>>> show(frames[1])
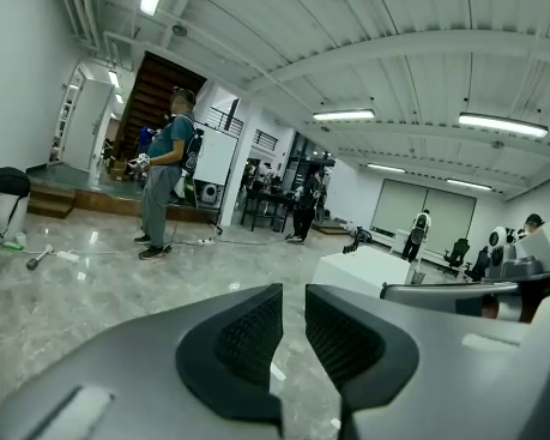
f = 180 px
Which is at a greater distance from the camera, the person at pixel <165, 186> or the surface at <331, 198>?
The surface at <331, 198> is further away.
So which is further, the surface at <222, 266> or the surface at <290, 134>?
It would be the surface at <290, 134>.
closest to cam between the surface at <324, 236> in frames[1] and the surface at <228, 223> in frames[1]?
The surface at <228, 223> in frames[1] is the nearer one.
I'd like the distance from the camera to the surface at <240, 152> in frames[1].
Looks like 3.3 m.
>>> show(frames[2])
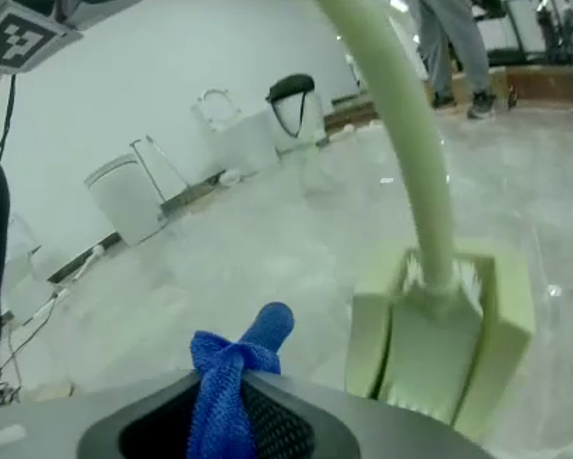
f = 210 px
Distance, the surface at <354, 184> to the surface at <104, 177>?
Best guess: 1.1 m.
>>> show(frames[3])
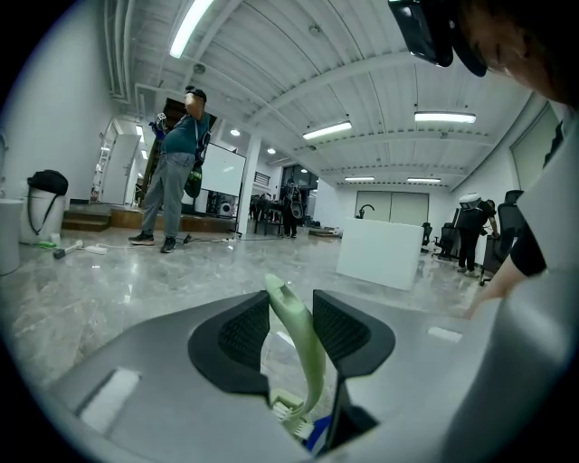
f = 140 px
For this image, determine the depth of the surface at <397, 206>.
Roughly 4.6 m from the viewpoint.
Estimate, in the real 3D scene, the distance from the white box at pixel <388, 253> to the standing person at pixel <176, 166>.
It comes to 2.1 m.
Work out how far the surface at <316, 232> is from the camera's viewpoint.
I'd estimate 5.3 m.
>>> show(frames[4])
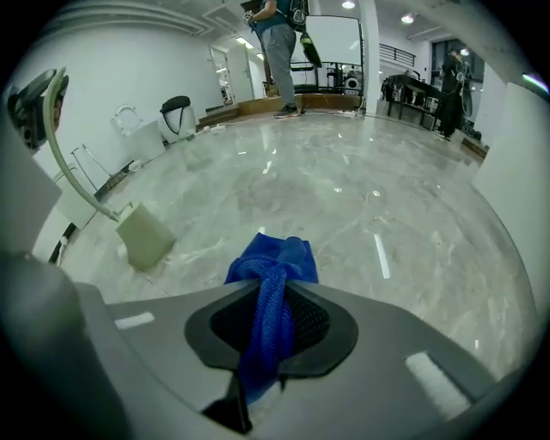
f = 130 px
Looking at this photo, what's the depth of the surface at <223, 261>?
About 0.2 m.
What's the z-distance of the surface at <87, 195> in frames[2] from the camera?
It's about 1.3 m away.
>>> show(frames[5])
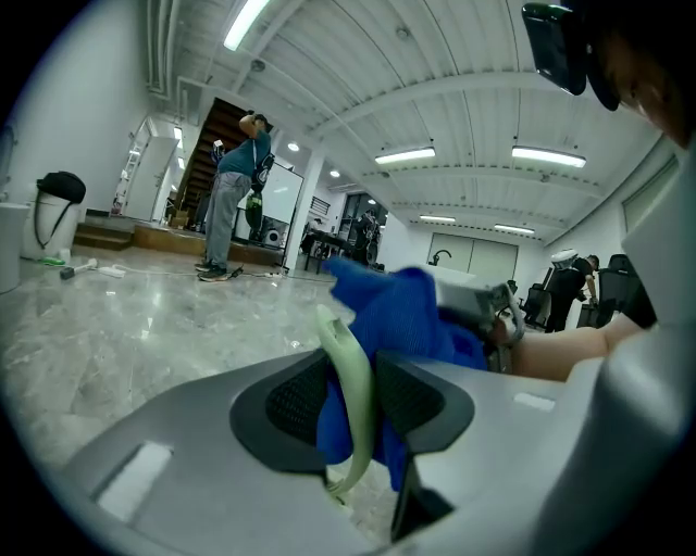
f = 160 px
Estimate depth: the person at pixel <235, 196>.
Around 1.2 m.
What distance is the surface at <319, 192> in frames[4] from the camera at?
The surface at <319, 192> in frames[4] sits about 0.3 m away.
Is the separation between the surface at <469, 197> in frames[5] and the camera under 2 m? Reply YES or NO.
NO
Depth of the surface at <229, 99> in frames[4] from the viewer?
Roughly 3.2 m.
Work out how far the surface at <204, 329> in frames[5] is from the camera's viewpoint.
Roughly 0.6 m from the viewpoint.
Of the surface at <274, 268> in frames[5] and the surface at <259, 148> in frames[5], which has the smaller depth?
The surface at <259, 148> in frames[5] sits closer.
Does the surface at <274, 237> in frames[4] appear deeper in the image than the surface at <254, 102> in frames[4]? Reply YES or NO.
NO
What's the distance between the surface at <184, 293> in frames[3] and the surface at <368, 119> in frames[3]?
They're about 3.8 m apart.
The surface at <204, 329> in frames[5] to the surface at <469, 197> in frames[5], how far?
5.2 m
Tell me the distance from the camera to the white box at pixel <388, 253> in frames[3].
About 1.0 m from the camera.
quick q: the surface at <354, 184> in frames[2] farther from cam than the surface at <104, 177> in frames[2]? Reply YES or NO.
NO
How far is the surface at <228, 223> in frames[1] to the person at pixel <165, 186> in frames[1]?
Approximately 2.1 m.
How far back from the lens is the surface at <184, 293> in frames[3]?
Close to 0.6 m.
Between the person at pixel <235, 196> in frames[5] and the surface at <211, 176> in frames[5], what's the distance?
~3.4 m
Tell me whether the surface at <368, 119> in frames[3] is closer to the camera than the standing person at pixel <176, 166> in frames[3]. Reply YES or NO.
NO
